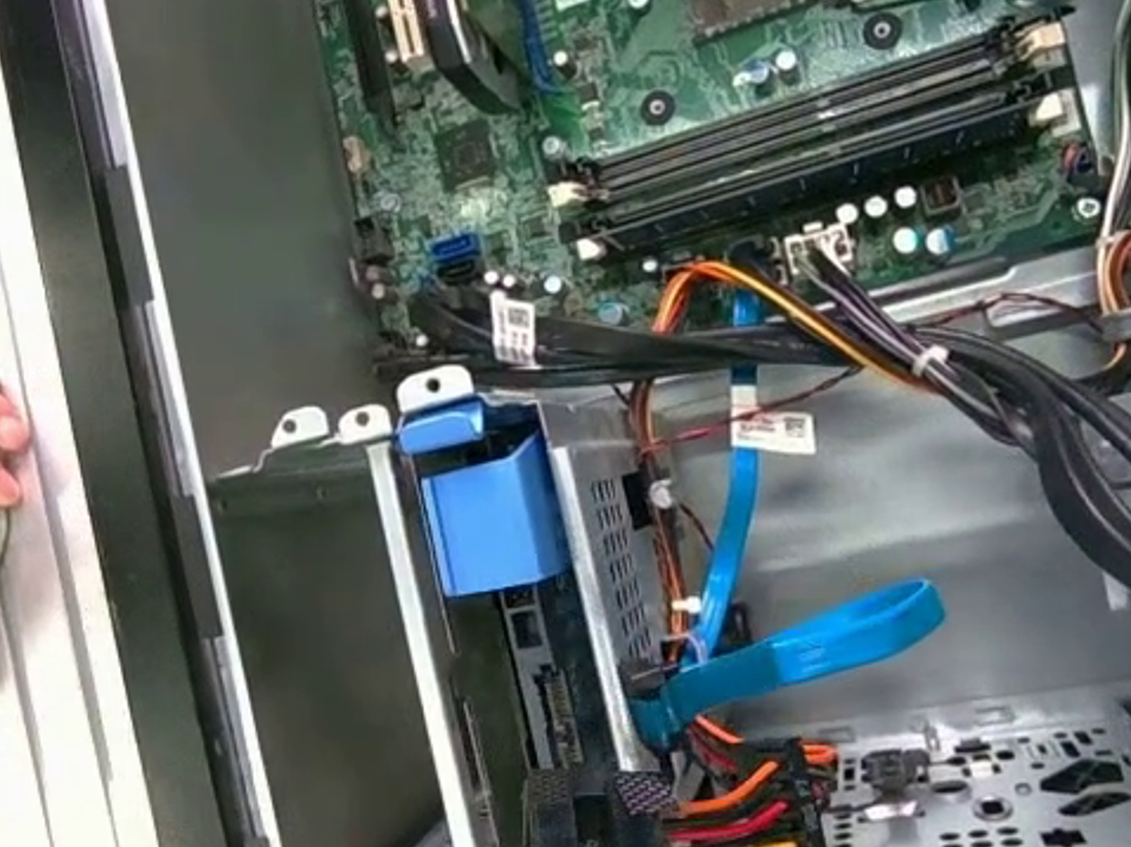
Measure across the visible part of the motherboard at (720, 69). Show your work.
True span ≈ 24.9 cm
Endpoints: (336, 113), (1062, 31)
Span in the image = sqrt((1062 - 336)^2 + (113 - 31)^2) = 731 px
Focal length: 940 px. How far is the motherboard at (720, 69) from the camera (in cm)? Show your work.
Distance from the camera = focal length * true span / span in the image = 940 * 24.9 / 731 = 32.0 cm
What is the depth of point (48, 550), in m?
0.441
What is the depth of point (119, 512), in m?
0.207
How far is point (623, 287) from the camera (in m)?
0.330
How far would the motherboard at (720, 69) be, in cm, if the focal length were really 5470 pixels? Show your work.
Distance from the camera = focal length * true span / span in the image = 5470 * 24.9 / 731 = 186.3 cm
